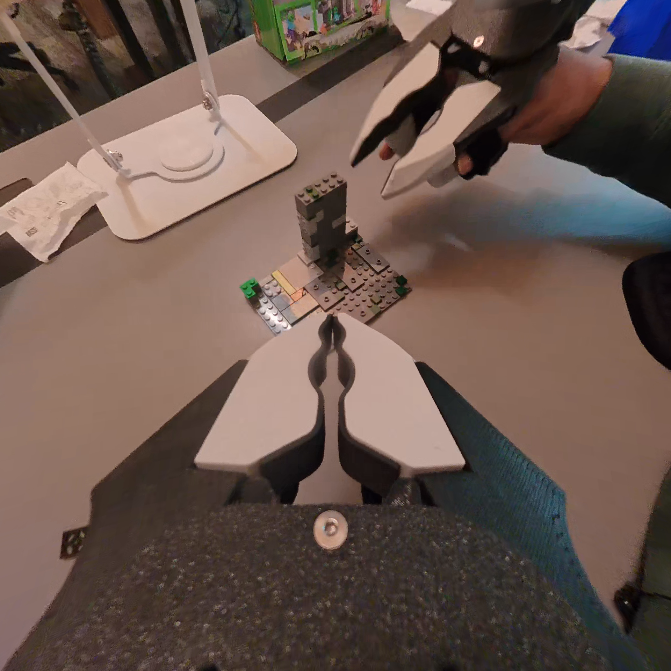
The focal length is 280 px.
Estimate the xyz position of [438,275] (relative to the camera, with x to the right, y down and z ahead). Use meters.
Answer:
(0.100, -0.058, 0.275)

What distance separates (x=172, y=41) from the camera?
1419 mm

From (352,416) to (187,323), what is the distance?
232 millimetres

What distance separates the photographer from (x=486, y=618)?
0.040 m

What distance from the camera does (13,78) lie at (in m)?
1.577

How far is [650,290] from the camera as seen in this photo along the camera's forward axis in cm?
25.0

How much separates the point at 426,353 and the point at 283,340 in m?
0.173

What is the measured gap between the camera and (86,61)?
1.654 meters

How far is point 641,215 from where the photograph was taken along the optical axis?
301mm

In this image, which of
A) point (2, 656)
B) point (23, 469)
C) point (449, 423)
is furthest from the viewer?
point (23, 469)

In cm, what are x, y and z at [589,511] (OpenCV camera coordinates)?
(18.0, 12.5, 19.9)

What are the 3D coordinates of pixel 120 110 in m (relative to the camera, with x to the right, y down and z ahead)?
(-0.288, -0.301, 0.377)

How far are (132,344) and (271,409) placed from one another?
9.38 inches

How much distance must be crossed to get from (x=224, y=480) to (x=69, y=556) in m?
0.234

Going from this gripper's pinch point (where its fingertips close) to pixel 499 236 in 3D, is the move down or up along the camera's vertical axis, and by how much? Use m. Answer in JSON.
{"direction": "up", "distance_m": 0.094}

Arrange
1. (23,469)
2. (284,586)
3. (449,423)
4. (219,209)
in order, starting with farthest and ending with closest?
(219,209) > (23,469) > (449,423) > (284,586)

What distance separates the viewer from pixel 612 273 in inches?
10.78

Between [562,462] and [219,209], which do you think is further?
[219,209]

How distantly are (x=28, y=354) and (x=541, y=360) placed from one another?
44.7 cm

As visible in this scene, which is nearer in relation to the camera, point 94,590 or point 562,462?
point 94,590

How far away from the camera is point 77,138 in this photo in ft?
1.168

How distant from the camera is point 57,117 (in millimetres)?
1460

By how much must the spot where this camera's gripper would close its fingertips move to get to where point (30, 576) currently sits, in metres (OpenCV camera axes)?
(-0.201, 0.169, 0.043)

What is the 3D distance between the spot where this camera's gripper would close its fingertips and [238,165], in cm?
29.0

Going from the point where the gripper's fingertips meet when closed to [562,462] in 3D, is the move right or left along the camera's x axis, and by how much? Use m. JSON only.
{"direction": "right", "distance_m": 0.172}

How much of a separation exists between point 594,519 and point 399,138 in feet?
1.082

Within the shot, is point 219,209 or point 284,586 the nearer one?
point 284,586
